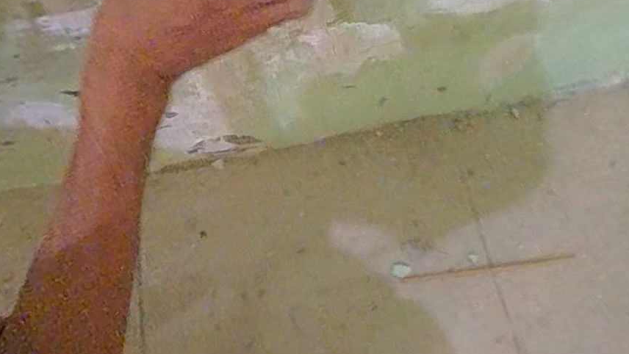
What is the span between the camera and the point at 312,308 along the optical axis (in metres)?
0.56

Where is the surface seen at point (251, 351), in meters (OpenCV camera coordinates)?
(-0.069, 0.192, 0.549)

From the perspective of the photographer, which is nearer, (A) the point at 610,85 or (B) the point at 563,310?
(B) the point at 563,310

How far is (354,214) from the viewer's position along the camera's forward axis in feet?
1.96

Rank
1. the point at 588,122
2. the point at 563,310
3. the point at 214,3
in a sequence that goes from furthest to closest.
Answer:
the point at 588,122 → the point at 563,310 → the point at 214,3

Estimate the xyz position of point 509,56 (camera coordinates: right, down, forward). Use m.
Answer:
(0.207, -0.128, 0.518)

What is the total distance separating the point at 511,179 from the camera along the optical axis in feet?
1.96

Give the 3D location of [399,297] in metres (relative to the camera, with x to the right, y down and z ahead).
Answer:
(0.095, 0.136, 0.558)

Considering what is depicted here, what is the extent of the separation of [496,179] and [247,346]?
35.2 cm

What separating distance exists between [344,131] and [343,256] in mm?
154

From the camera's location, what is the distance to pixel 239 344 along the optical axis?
0.55 meters

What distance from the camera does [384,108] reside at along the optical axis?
57.6 centimetres

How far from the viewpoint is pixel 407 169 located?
60.9 centimetres

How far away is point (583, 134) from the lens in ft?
2.03

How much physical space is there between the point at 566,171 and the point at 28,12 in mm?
583

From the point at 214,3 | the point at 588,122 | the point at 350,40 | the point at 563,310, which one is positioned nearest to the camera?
the point at 214,3

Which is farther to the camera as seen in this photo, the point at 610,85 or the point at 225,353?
the point at 610,85

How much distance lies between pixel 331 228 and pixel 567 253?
0.27 m

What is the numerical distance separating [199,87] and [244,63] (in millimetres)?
55

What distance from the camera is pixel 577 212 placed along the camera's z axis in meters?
0.58

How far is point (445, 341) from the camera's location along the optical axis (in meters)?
0.54

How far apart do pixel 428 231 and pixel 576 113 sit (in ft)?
0.82

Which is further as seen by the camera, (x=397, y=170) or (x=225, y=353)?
(x=397, y=170)
